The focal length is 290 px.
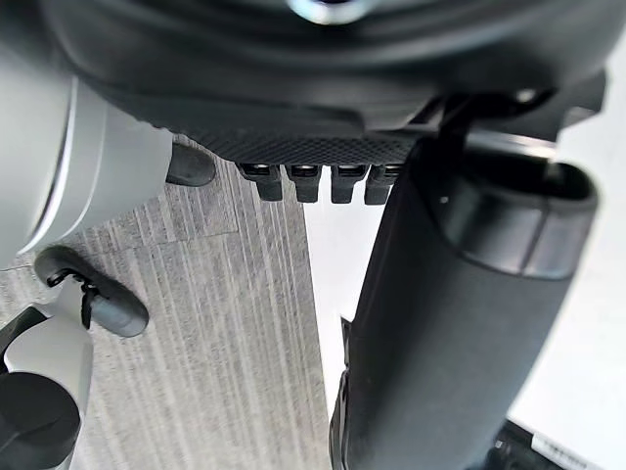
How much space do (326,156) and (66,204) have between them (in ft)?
0.390

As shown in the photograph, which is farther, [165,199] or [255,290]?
[255,290]

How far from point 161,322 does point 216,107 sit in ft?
1.891

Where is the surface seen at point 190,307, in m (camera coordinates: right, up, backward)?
(-0.262, -0.113, -0.548)

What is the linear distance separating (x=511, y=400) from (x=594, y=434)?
11.91 inches

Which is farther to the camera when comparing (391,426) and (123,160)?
(123,160)

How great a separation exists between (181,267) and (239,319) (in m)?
0.156

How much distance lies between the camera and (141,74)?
1.83 inches

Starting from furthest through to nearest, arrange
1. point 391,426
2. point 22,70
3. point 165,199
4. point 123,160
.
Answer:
point 165,199 → point 123,160 → point 22,70 → point 391,426

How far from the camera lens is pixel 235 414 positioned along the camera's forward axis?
2.052 feet

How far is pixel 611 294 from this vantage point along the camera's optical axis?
215 mm

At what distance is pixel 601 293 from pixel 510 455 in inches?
8.49

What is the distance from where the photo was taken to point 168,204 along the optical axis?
506mm

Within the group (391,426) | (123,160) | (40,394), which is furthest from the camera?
(40,394)

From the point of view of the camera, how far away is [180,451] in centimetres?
58.2

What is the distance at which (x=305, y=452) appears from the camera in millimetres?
738

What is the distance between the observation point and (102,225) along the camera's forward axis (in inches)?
18.27

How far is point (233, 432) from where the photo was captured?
630 mm

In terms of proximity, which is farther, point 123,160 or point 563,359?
point 563,359

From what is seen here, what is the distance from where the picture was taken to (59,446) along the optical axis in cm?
21.3

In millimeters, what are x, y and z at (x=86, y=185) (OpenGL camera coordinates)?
(-109, 28, -130)

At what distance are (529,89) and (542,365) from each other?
30.8 cm

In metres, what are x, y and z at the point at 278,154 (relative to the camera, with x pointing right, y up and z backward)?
(-0.015, 0.027, -0.084)
